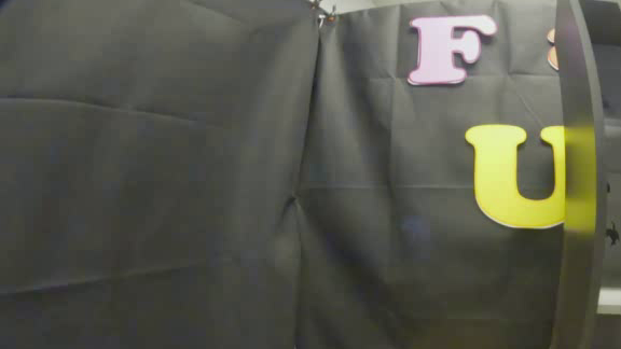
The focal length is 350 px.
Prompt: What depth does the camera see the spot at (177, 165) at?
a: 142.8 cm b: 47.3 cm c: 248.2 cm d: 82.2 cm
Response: d

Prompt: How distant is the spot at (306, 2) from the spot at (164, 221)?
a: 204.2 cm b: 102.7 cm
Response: b

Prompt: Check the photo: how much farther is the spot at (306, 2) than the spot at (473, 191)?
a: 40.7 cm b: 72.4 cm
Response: a

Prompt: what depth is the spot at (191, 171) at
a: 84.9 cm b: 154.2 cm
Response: a

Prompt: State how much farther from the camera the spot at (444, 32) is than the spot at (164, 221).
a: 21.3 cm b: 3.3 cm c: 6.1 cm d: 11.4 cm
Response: a

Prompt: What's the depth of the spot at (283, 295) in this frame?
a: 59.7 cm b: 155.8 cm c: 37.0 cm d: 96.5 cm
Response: d

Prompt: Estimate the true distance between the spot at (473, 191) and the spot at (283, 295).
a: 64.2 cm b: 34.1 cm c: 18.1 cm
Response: a

